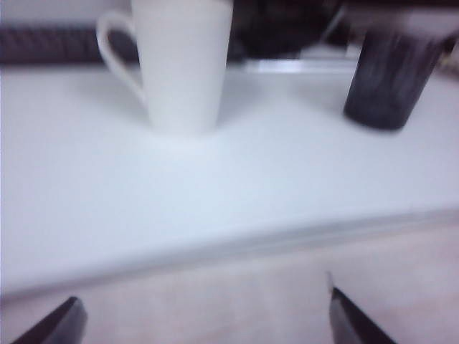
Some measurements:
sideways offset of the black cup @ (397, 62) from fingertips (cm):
right by 17
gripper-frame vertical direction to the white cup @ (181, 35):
up
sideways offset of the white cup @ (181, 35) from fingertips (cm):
left by 4
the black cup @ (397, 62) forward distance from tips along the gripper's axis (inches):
11
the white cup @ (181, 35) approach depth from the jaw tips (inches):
8
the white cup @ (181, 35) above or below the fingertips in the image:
above
